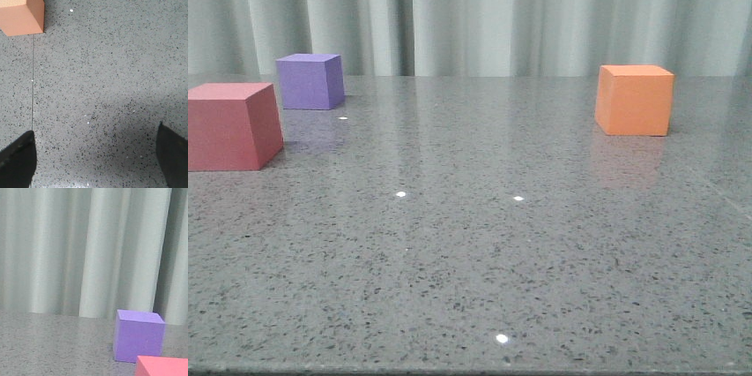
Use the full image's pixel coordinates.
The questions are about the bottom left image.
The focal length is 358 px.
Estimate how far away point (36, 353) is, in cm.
48.8
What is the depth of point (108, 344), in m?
0.557
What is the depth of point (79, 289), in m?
0.725
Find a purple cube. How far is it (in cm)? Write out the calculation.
Pixel: (139, 335)
Edge pixels: (115, 335), (163, 339)
Apparent size = √((163 − 115)² + (339 − 335)²) = 48 px
Actual size ≈ 6.5 cm
Distance from the camera = focal length × actual size / apparent size = 358 × 6.5 / 48 = 48.5 cm
